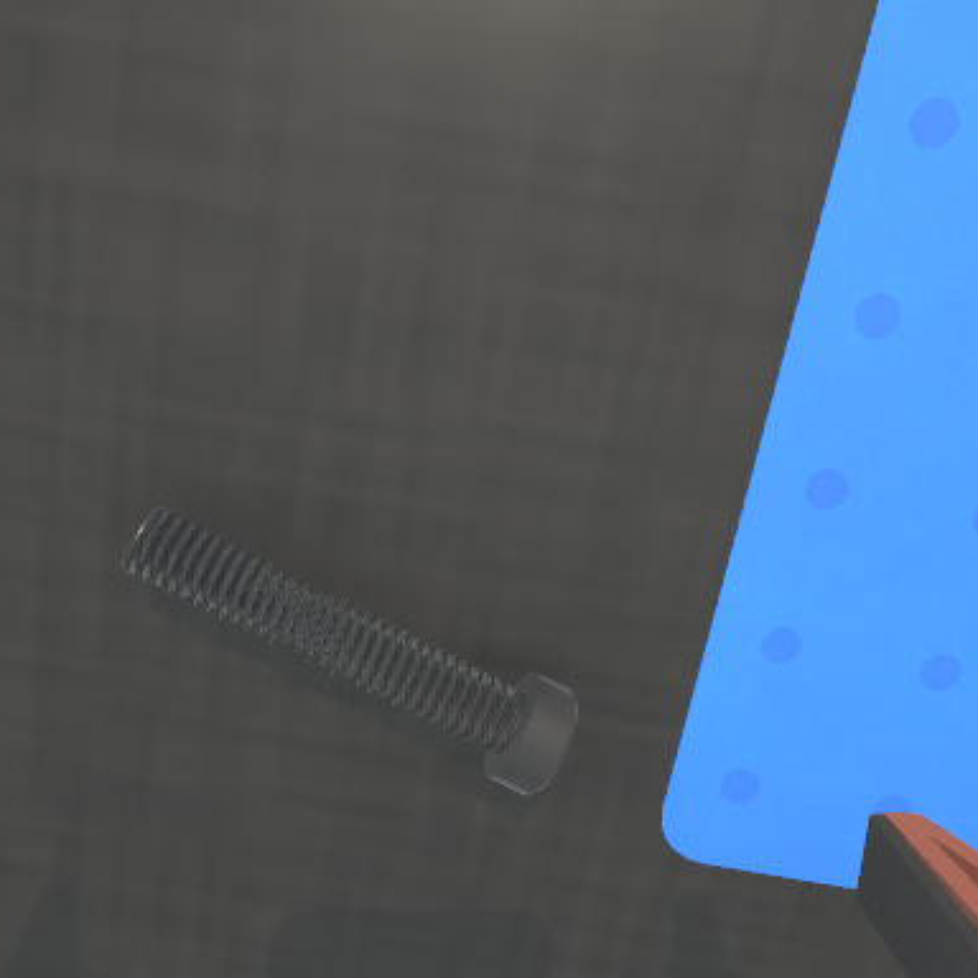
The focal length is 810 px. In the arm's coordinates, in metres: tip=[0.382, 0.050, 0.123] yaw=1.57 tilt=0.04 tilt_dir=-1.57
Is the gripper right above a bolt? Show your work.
Bolt: at (365, 650)
Where the gripper would land: (394, 638)
Offset right in the image ≈ -0.004 m
Offset up in the image ≈ -0.001 m
Image right, in the arm's axes = (cos(yaw), sin(yaw)) = (cos(1.57), sin(1.57)) = (0.001, 1.000)
Image up, in the arm's axes = (-sin(yaw), cos(yaw)) = (-1.000, 0.001)
Move = offset right × image right + offset up × image up = -0.004 × (0.001, 1.000) + (-0.001) × (-1.000, 0.001) = (0.001, -0.004) m
New position = tip + move = (0.382, 0.050) + (0.001, -0.004) = (0.383, 0.046) m
Distance to move = √(0.001² + (-0.004)²) = 0.004 m
Lined up (within 0.02 m)? 0.004 < 0.02, so yes
